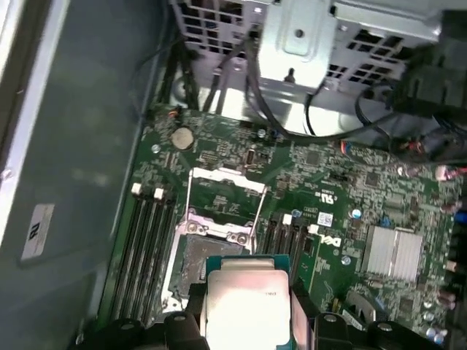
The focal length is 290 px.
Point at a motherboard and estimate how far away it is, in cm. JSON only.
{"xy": [220, 186], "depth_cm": 27.1}
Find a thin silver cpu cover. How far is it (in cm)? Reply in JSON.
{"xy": [246, 302], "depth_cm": 14.7}
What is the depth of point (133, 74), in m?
0.233
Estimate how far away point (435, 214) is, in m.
0.266
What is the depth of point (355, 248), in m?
0.265
